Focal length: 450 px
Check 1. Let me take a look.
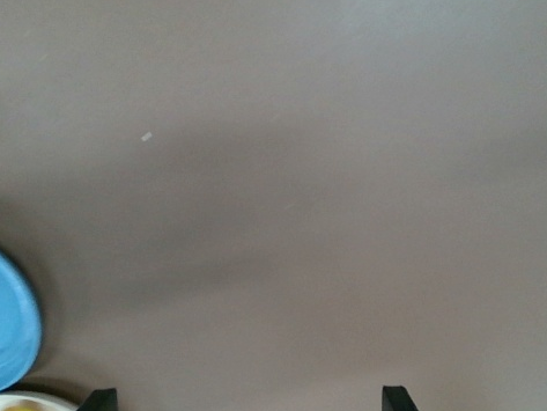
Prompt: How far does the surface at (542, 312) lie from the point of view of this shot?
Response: Approximately 45.1 cm.

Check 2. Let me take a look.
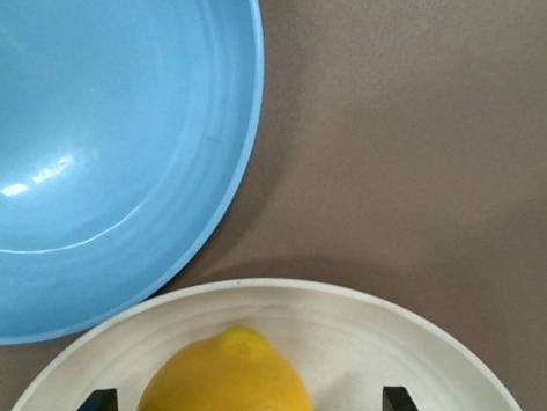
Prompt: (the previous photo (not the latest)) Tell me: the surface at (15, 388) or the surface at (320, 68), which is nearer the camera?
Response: Pretty sure it's the surface at (320, 68).

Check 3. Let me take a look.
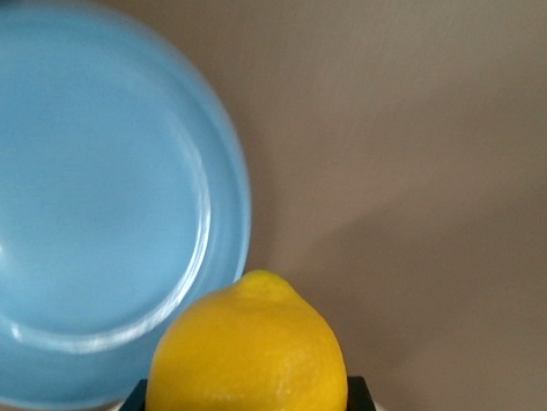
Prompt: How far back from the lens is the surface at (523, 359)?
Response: Roughly 25.7 cm from the viewpoint.

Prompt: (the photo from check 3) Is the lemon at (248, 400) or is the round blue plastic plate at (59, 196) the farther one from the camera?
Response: The round blue plastic plate is farther.

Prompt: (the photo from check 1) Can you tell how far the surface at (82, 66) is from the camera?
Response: Roughly 40.5 cm.

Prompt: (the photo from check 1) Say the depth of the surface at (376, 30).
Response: Somewhere near 38.5 cm.

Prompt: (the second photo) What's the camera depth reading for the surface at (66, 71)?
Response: About 17.5 cm.

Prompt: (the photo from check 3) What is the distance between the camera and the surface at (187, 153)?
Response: About 23.3 cm from the camera.

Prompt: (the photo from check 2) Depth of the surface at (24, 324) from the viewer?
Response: Somewhere near 16.1 cm.

